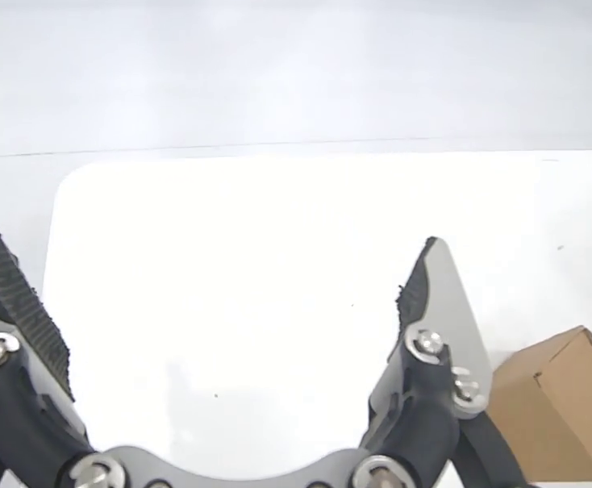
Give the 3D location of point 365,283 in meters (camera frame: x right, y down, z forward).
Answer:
(0.068, 0.039, 0.399)

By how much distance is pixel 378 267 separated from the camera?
411 mm

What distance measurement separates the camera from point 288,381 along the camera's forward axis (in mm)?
334

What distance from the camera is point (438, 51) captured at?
1860mm

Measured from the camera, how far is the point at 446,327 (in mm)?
99

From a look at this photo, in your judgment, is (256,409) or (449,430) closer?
(449,430)

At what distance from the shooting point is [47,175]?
1080 millimetres

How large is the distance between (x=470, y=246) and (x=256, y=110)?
43.89 inches

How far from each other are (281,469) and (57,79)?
147.6 centimetres

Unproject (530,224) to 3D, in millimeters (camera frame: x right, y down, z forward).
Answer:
(276, -23, 495)

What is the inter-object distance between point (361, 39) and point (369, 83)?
29.6 centimetres

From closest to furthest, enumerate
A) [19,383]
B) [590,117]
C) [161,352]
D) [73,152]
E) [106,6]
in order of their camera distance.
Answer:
[19,383]
[161,352]
[73,152]
[106,6]
[590,117]

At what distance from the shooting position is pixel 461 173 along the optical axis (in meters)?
0.508

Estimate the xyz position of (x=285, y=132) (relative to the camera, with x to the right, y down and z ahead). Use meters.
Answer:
(-0.035, -0.398, 1.385)

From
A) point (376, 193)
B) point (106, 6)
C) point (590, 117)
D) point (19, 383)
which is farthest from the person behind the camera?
point (590, 117)

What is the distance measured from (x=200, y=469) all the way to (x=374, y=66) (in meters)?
1.735

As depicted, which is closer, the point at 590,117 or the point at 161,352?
the point at 161,352

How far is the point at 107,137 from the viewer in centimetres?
118.3

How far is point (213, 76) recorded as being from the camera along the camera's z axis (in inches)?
56.44

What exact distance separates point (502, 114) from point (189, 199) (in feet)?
5.660

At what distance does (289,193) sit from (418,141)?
123.8cm

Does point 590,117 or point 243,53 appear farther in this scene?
point 590,117

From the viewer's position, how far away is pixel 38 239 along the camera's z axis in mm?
981
